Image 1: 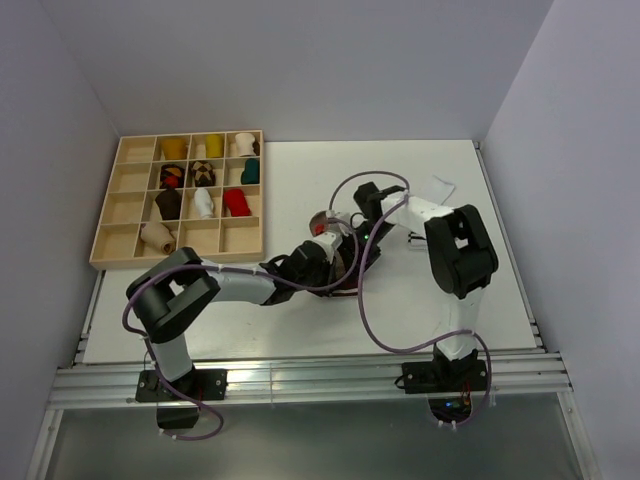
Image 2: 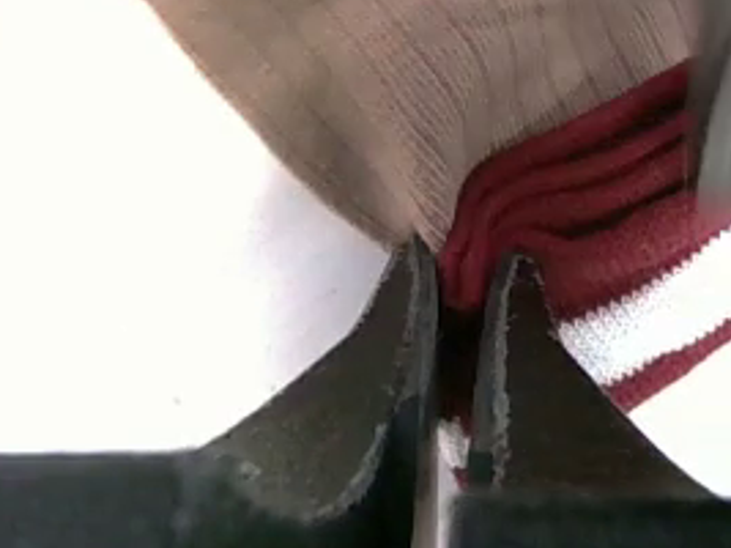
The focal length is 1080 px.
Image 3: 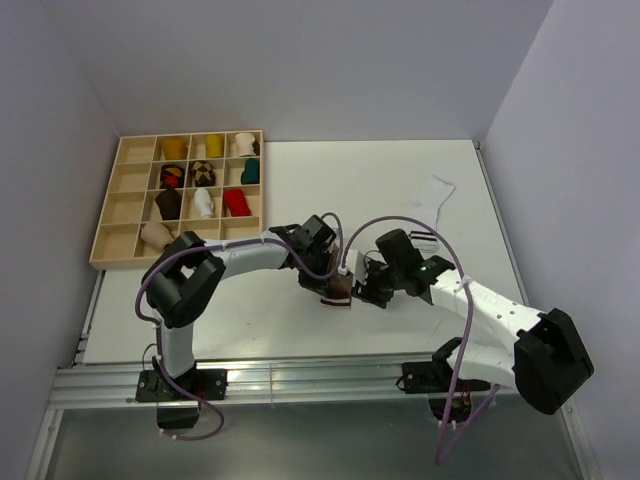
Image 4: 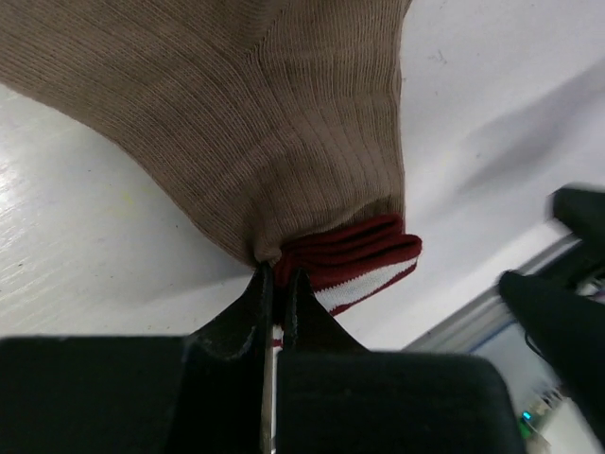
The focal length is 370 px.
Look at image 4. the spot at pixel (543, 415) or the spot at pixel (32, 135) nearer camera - the spot at pixel (32, 135)
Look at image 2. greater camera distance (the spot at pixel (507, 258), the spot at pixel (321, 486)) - the spot at pixel (507, 258)
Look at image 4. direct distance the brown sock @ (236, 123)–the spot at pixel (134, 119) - 26 millimeters
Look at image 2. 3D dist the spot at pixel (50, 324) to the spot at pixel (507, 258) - 59 millimeters
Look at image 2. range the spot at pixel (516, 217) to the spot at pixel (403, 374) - 53 millimeters
